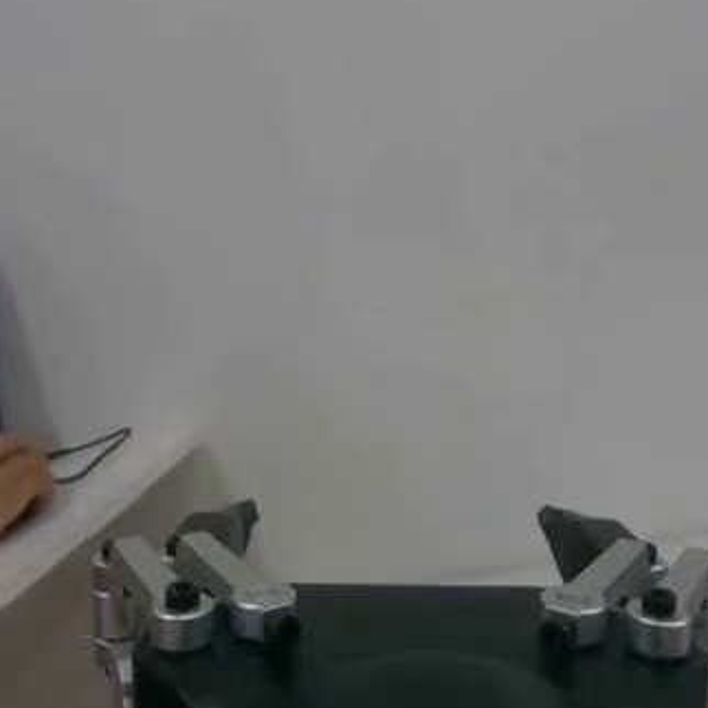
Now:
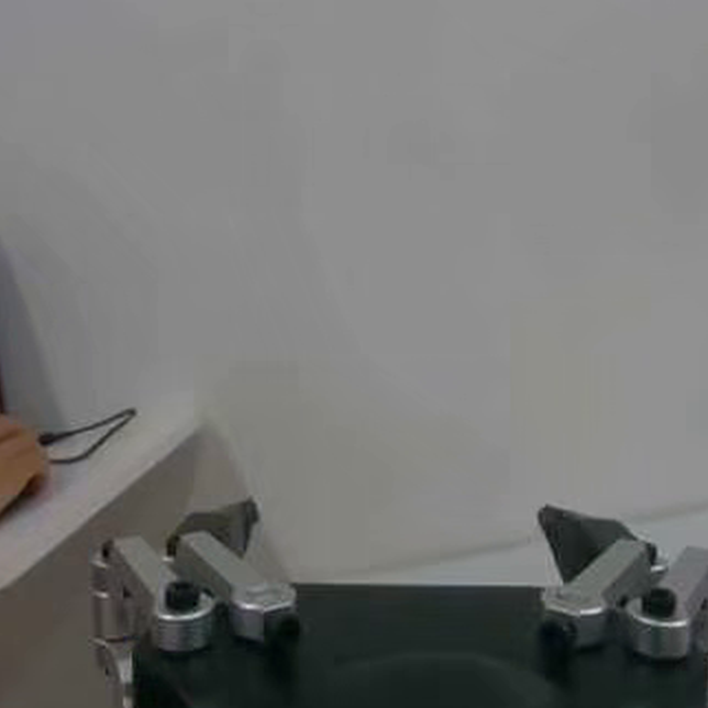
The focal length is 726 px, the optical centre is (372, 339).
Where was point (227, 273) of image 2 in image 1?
[225, 297]
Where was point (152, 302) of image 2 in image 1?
[150, 323]
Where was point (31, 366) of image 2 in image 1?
[28, 384]
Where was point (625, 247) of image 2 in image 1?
[616, 278]
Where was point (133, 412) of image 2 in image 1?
[128, 431]
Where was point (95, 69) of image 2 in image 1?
[98, 94]
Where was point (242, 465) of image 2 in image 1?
[238, 484]
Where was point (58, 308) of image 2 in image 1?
[56, 328]
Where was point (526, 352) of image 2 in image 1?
[518, 379]
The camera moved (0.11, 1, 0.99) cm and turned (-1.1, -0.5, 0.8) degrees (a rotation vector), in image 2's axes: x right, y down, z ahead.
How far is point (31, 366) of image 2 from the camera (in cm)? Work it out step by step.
Match in image 1: (28, 384)
Lens distortion: small
Without the rotation = (28, 384) rotated by (1.1, 0.5, -0.8) degrees = (37, 375)
Parallax in y = 375 − 366 = 9 px, too small to triangulate
Estimated depth ≈ 75.9 cm
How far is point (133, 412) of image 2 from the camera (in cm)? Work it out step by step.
Match in image 1: (128, 431)
Lens distortion: small
Without the rotation = (128, 431) rotated by (1.1, 0.5, -0.8) degrees = (137, 420)
Parallax in y = 420 − 412 = 8 px, too small to triangulate
Estimated depth ≈ 74.4 cm
